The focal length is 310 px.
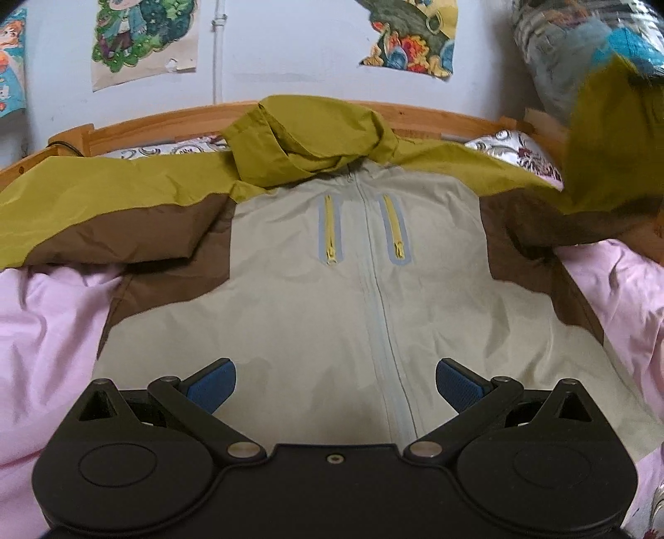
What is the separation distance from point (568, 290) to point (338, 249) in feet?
1.017

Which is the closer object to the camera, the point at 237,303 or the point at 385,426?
the point at 385,426

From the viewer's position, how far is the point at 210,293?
1.031 ft

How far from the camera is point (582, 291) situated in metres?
0.326

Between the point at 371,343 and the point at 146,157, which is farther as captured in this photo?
the point at 146,157

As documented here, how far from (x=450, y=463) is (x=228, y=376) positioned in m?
0.098

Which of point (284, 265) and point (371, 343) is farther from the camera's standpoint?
point (284, 265)

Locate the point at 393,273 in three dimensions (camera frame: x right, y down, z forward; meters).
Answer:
(0.068, -0.015, 0.378)

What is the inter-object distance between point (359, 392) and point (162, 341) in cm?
16.5

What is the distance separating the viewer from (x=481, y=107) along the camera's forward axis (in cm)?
63.3

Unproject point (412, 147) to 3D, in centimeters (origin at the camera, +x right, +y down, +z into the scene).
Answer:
(13.6, -25.1, 51.6)

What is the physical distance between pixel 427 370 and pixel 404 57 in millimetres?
647

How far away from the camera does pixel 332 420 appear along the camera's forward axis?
0.707 ft

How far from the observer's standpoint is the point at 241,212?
427 millimetres

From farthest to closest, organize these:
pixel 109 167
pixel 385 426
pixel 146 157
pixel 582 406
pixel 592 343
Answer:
pixel 146 157
pixel 109 167
pixel 592 343
pixel 385 426
pixel 582 406

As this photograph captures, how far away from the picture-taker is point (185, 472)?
0.157 feet

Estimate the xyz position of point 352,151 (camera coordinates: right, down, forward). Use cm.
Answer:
(2.6, -22.5, 48.7)

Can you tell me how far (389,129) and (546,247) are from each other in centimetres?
32.7

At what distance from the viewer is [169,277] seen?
302mm

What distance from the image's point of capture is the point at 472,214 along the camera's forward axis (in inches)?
17.61

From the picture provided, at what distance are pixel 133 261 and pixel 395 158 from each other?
45.1 centimetres

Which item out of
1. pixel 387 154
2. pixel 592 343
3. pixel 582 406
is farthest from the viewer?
pixel 387 154

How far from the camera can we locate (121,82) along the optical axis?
42.3 cm
